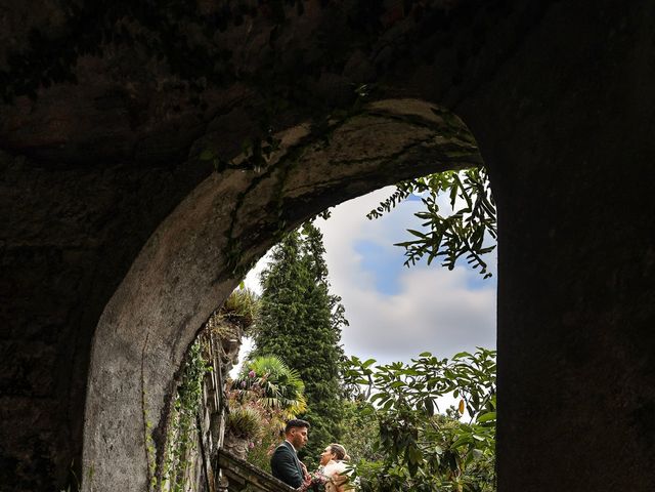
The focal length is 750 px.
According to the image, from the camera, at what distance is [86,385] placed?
2.43 metres

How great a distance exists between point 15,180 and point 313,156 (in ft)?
3.53

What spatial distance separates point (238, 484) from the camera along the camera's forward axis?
689 cm

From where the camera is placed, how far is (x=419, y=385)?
3395 millimetres

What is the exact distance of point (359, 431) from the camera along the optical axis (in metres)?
16.5

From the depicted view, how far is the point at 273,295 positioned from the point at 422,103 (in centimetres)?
1936

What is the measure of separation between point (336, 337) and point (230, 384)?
8401mm

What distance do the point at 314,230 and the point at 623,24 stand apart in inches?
107

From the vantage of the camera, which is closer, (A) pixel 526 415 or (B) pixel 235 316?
(A) pixel 526 415

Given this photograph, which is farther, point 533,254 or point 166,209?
point 166,209

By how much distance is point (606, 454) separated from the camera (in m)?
1.32

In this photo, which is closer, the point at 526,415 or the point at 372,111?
the point at 526,415

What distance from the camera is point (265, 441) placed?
15109 millimetres

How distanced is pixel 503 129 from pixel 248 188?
1120mm

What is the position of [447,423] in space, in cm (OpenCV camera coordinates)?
(57, 84, 356)

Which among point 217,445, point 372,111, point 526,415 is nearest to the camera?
point 526,415

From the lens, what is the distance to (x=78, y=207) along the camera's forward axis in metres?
2.66

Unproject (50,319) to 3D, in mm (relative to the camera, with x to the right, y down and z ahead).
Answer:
(-936, 247, 2537)

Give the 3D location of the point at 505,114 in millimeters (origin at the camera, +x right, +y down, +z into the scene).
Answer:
(431, -319, 1821)

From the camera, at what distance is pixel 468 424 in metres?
3.11

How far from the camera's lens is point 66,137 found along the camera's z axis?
8.68 feet

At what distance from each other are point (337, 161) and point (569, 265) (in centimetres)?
135

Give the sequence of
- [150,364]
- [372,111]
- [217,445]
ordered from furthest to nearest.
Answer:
[217,445] → [150,364] → [372,111]
